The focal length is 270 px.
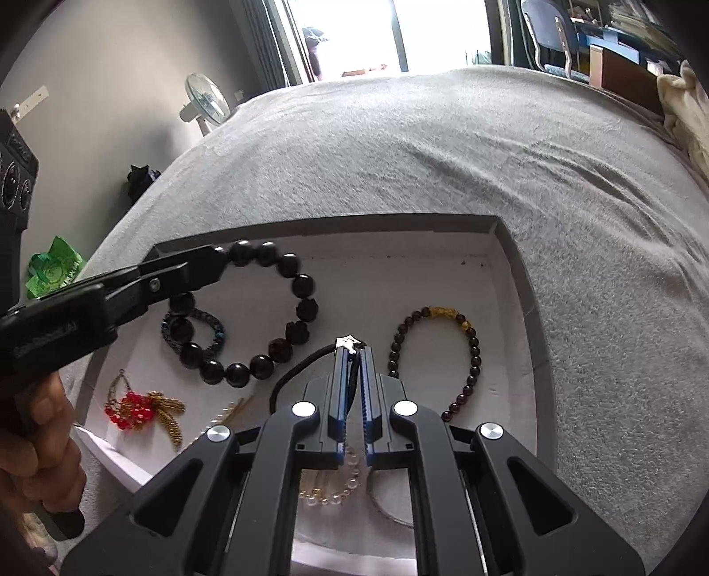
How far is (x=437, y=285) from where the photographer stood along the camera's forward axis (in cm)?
16.6

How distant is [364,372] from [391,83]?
67.5 centimetres

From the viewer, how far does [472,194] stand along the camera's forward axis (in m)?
0.21

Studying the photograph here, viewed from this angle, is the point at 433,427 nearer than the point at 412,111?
Yes

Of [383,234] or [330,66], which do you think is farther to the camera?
[330,66]

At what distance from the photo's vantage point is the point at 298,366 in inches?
5.94

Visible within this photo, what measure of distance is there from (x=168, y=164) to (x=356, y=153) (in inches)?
61.76

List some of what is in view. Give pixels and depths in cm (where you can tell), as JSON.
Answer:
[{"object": "black bead bracelet", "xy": [304, 283]}, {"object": "shallow white tray", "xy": [399, 265], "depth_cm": 18.1}, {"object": "thin black cord", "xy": [292, 375]}, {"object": "grey bed cover", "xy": [443, 146], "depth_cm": 27.7}, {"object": "small white star-shaped charm", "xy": [347, 342]}]

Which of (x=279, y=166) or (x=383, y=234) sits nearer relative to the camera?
(x=383, y=234)

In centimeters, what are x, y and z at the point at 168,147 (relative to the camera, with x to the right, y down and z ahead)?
(-110.3, -86.9, 120.8)

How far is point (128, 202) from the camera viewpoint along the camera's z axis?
1.04 metres

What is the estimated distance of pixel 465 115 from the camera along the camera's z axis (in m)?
0.33

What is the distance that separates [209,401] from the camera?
0.483ft

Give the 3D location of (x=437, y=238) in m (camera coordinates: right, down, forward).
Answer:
(0.056, -0.034, 0.167)

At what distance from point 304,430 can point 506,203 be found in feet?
0.74

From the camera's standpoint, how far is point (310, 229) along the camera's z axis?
18.1 centimetres

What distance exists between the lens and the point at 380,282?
0.18m
